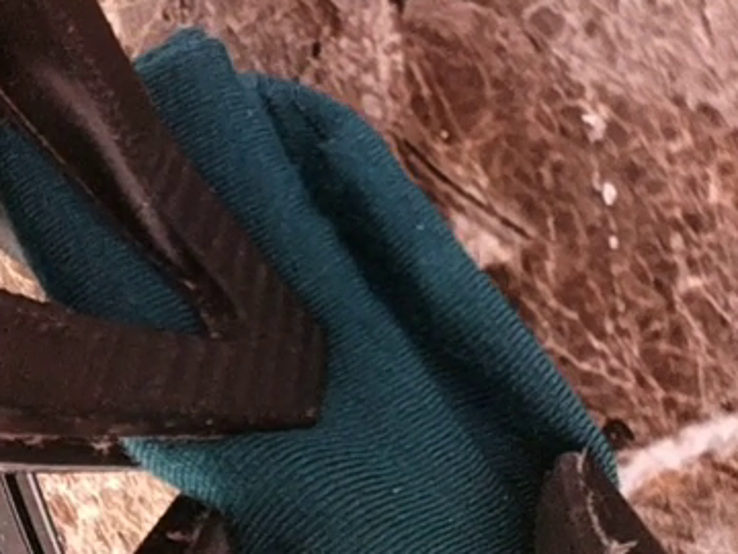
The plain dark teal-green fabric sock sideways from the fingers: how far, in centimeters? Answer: left 0.2 centimeters
